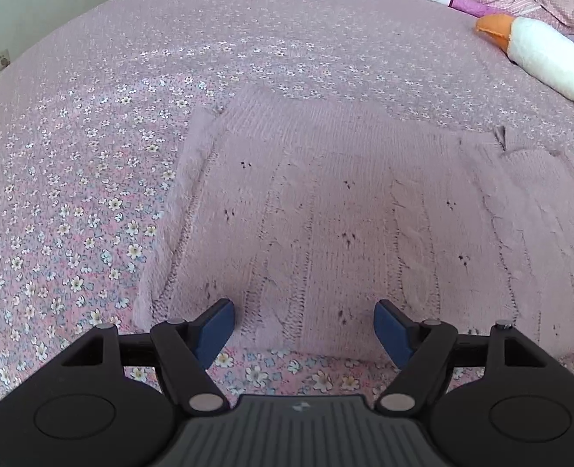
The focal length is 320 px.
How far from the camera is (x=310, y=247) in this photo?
208mm

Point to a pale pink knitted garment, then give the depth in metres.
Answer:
(347, 218), 0.223 metres

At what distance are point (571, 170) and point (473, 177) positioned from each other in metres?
0.191

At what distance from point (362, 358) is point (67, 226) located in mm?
233

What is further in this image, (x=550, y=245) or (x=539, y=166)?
(x=539, y=166)

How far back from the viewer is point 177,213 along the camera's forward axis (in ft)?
0.719

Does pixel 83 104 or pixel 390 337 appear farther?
pixel 83 104

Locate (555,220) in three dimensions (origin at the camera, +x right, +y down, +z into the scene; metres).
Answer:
(0.262, -0.012, 0.237)

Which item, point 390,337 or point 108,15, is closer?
point 390,337

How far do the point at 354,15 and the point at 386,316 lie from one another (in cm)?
60.3

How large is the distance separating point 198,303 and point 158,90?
0.263 m

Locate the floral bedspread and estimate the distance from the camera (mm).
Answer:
[86, 152], 263 mm

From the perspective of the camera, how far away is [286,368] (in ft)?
0.554

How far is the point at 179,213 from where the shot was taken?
0.219m

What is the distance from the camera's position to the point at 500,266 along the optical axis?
207 mm

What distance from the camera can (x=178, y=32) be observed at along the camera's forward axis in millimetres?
431

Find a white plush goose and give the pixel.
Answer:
(563, 66)

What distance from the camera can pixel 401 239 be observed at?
215mm

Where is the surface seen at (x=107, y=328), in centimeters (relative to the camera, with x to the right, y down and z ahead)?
(-5.8, 3.1, 9.1)

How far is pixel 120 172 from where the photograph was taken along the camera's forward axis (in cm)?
24.8
